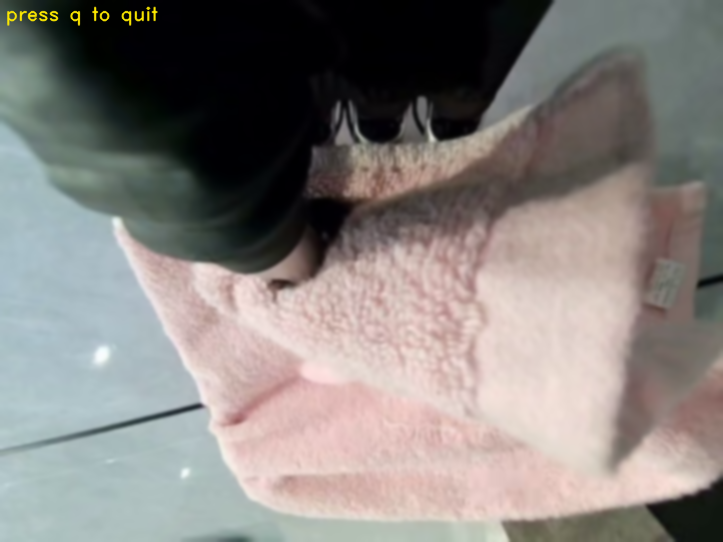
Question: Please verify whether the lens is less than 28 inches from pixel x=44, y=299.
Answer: Yep.

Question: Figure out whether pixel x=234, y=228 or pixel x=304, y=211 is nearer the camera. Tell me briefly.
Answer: Of pixel x=304, y=211 and pixel x=234, y=228, the camera is closer to pixel x=234, y=228.

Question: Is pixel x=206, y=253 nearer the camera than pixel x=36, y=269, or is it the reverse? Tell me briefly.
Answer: Of the two, pixel x=206, y=253 and pixel x=36, y=269, the one nearest the camera is pixel x=206, y=253.

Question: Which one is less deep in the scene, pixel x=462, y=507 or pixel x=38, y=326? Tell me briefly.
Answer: Comparing pixel x=462, y=507 with pixel x=38, y=326, the nearer to the camera is pixel x=462, y=507.

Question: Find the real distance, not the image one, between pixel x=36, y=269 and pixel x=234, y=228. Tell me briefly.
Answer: distance from pixel x=36, y=269 to pixel x=234, y=228 is roughly 14.5 inches

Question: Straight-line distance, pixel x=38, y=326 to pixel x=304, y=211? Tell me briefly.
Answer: Going straight from pixel x=38, y=326 to pixel x=304, y=211 covers 15.8 inches.

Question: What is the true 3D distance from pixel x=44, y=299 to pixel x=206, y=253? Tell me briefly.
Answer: The Euclidean distance from pixel x=44, y=299 to pixel x=206, y=253 measures 14.8 inches.

